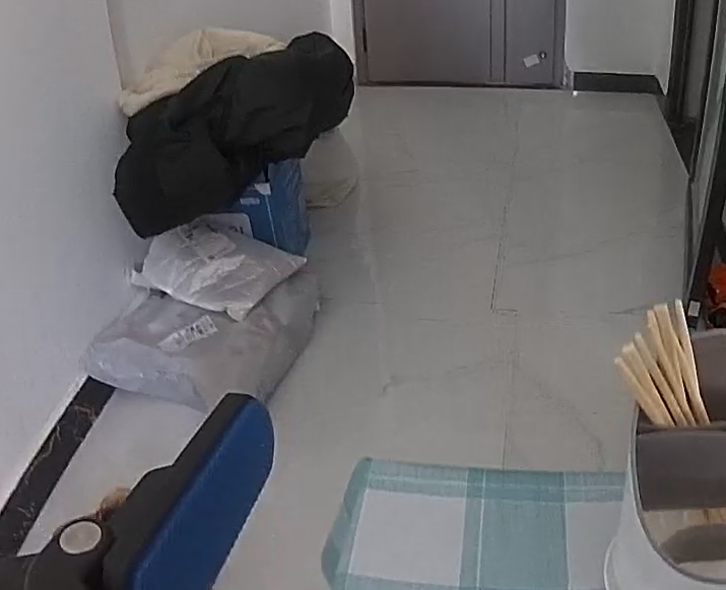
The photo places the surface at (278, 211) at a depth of 132.4 cm.
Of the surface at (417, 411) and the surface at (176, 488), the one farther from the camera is the surface at (417, 411).
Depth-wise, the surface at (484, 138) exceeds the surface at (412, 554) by 156.1 cm.
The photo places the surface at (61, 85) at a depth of 98.2 cm.
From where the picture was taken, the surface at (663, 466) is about 29.3 cm away.
